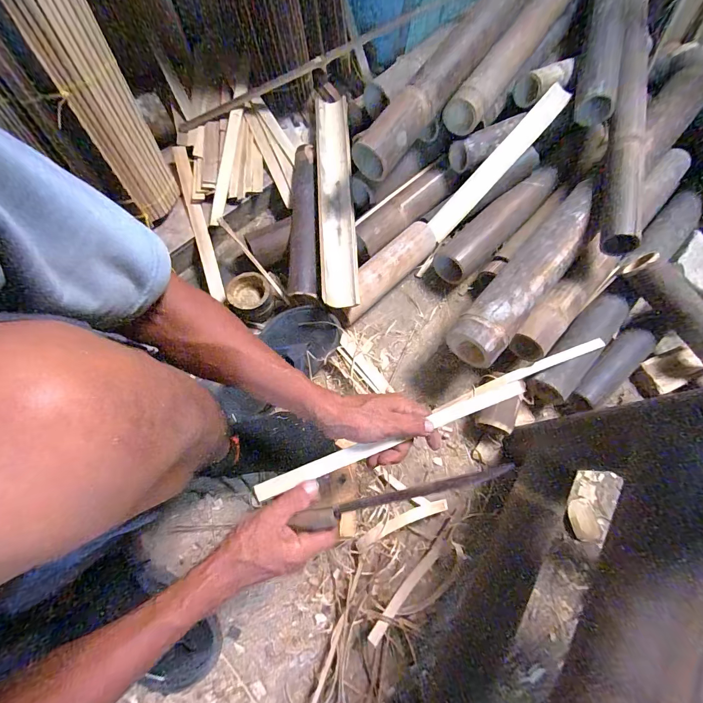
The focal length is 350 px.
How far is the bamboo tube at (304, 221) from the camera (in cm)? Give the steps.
Edge pixels: (303, 145), (302, 296)
Actual span ≈ 29.4 cm
Apparent span = √((303 − 302)² + (296 − 145)²) = 151 px
Distance from the camera = focal length × actual span / apparent span = 350 × 29.4 / 151 = 68.1 cm
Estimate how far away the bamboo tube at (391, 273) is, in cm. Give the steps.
Edge pixels: (346, 313), (434, 235)
Actual span ≈ 22.5 cm
Apparent span = √((434 − 346)² + (313 − 235)²) = 118 px
Distance from the camera = focal length × actual span / apparent span = 350 × 22.5 / 118 = 66.7 cm
